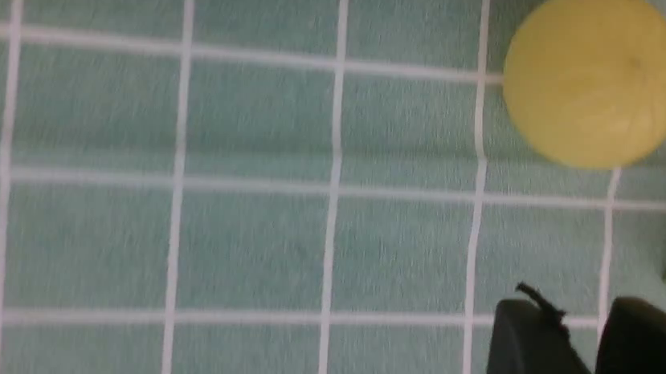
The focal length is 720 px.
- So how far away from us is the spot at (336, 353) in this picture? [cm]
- 22.9 cm
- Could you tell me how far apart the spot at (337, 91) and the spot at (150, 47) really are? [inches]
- 2.3 in
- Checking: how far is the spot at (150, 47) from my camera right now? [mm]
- 213 mm
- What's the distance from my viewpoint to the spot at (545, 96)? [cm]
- 21.5 cm
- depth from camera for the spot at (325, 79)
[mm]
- 227 mm
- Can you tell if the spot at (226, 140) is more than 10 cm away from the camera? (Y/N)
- Y
